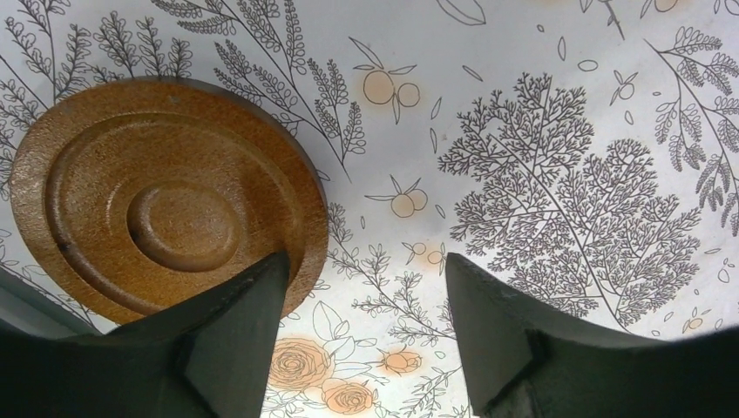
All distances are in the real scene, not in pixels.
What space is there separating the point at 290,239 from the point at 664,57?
15.4 cm

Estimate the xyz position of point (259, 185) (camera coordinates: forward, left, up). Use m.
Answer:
(0.138, 0.041, 0.010)

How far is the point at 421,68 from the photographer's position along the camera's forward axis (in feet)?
0.42

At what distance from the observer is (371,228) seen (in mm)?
157

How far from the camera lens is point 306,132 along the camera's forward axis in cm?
13.6

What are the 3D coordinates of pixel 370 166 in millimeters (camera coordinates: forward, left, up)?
(144, 0, 18)

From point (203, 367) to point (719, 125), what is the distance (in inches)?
7.80

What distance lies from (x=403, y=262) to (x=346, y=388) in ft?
0.28

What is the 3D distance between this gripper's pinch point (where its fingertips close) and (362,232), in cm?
1.3

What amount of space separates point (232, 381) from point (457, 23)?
124 mm

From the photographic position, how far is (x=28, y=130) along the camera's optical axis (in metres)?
0.12

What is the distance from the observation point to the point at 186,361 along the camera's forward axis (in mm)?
66

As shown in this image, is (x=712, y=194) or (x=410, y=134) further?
(x=712, y=194)

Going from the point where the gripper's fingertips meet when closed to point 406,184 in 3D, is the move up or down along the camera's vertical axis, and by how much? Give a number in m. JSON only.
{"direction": "up", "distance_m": 0.030}

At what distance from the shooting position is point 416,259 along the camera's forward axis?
0.17 m

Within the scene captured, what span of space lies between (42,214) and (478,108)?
0.16 metres

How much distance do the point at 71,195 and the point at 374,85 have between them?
116mm

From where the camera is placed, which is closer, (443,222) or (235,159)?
(235,159)

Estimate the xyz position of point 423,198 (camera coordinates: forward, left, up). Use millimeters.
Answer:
(152, -21, 6)

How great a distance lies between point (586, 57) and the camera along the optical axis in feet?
0.43

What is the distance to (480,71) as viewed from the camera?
0.13m

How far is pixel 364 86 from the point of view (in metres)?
0.13

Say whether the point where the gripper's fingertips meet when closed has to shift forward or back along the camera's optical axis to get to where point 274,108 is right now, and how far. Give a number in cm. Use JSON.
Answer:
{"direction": "back", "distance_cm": 1.9}

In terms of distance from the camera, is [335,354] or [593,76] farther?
[335,354]

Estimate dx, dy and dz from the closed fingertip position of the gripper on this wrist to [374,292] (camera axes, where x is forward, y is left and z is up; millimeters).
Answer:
(24, -4, -18)
